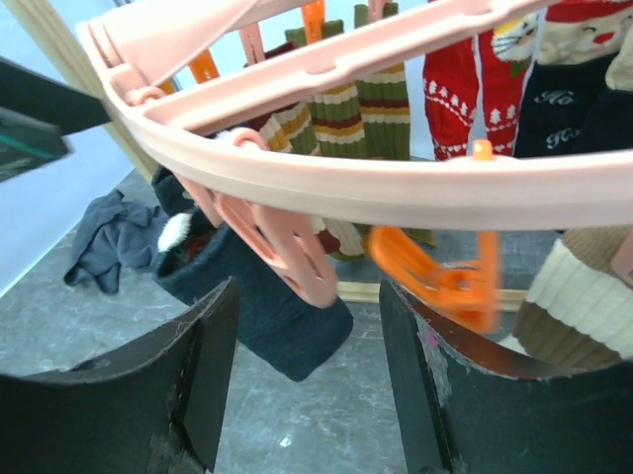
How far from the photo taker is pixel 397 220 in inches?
3.97

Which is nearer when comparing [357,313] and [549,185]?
[549,185]

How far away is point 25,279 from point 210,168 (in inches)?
31.18

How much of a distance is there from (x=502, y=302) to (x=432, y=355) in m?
0.424

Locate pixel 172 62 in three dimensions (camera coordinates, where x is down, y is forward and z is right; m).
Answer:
(-0.089, 0.194, -0.072)

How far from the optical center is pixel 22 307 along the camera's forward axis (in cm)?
67.3

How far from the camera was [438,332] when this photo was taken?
9.4cm

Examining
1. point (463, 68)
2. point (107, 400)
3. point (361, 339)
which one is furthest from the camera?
point (361, 339)

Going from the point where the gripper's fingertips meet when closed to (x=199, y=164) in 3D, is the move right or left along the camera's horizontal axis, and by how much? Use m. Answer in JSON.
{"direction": "left", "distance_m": 0.034}

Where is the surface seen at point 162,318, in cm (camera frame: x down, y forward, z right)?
(12.3, 58.6, -23.1)

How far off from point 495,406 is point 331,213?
64 mm

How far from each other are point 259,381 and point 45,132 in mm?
410

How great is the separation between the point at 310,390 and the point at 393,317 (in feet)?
1.241

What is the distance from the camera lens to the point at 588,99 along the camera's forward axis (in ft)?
1.166

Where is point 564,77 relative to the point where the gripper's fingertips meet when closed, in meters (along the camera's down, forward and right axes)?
(-0.167, 0.198, 0.229)

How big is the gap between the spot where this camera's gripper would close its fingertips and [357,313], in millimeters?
379

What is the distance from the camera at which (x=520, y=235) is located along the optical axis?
531 mm

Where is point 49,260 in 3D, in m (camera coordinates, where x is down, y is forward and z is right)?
(0.043, 0.734, -0.508)

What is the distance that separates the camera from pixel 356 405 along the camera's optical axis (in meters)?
0.446

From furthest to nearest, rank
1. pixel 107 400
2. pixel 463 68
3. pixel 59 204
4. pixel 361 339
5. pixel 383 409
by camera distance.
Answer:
1. pixel 59 204
2. pixel 361 339
3. pixel 383 409
4. pixel 463 68
5. pixel 107 400

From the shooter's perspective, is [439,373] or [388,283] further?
[388,283]

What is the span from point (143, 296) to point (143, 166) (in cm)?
32.9

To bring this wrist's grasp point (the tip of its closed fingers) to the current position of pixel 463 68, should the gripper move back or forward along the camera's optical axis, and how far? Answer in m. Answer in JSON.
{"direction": "forward", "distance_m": 0.200}

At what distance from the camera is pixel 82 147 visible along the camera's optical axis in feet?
2.636

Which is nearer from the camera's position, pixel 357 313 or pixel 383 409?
pixel 383 409

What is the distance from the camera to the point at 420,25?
0.138 meters

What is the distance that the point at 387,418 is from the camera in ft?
1.409
